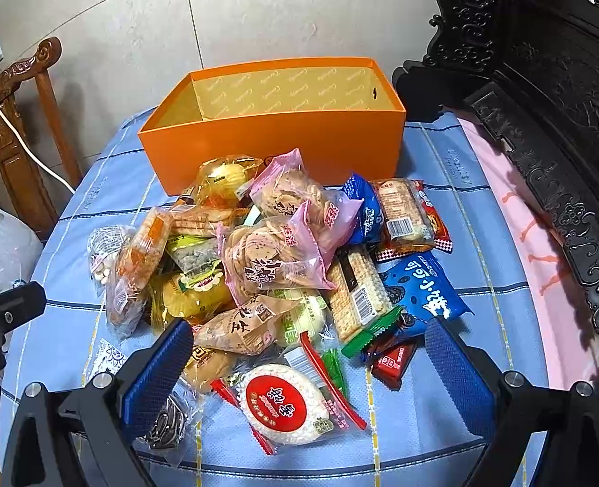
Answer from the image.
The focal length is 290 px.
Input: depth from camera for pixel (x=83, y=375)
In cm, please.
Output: 24.0
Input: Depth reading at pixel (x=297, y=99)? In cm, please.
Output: 48.4
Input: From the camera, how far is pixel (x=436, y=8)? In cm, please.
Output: 36.2
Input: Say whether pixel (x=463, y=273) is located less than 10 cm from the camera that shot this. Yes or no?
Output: No
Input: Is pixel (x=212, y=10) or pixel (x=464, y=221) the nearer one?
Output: pixel (x=464, y=221)
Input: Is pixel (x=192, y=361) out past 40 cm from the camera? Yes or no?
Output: No
